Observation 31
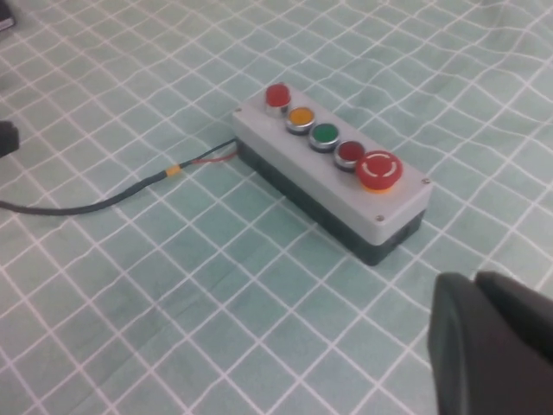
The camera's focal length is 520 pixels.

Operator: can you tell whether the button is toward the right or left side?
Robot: right
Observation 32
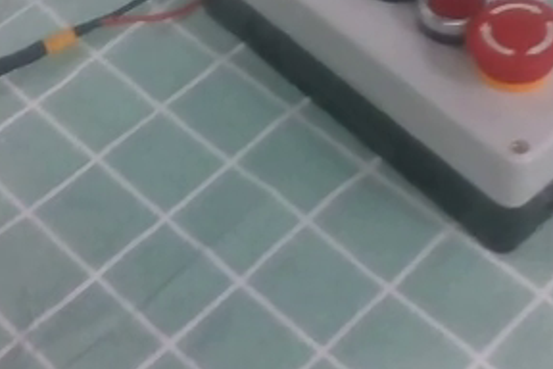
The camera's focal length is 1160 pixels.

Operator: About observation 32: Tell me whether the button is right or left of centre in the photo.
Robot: right
